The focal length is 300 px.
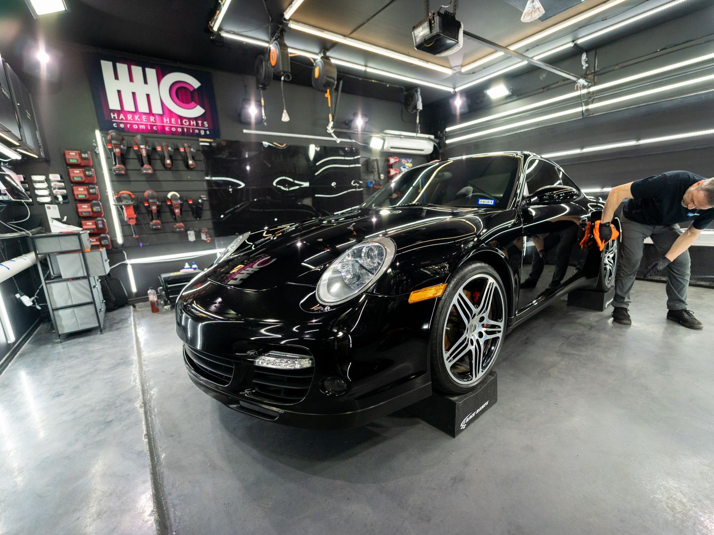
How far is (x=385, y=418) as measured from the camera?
1.50m

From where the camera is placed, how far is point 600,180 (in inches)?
174

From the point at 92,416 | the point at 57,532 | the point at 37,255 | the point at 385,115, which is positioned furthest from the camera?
the point at 385,115

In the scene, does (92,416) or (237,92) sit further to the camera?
(237,92)

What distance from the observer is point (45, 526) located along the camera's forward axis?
1046 mm

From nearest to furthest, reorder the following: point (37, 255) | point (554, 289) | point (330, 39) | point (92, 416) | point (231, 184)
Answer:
point (92, 416) < point (554, 289) < point (37, 255) < point (330, 39) < point (231, 184)

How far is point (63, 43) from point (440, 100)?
602cm

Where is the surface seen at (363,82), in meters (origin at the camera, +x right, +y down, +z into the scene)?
(0.14, -3.21, 5.28)

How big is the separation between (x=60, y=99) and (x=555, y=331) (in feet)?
18.6

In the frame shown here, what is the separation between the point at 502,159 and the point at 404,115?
530 centimetres

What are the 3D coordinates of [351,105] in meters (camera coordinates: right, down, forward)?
(-0.08, -3.10, 5.84)

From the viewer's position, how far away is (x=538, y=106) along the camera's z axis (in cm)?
508

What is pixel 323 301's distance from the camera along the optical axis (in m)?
1.08

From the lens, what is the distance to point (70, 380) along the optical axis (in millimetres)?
2068

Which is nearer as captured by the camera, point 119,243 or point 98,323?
point 98,323

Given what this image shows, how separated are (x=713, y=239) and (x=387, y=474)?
4680 mm

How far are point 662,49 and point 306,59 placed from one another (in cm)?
468

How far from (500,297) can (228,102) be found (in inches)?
188

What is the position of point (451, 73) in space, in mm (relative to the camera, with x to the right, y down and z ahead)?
(1559, -3153, 4856)

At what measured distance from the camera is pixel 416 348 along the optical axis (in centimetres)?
114

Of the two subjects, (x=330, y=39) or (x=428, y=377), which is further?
(x=330, y=39)

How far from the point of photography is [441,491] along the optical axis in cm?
106

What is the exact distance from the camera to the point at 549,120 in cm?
494
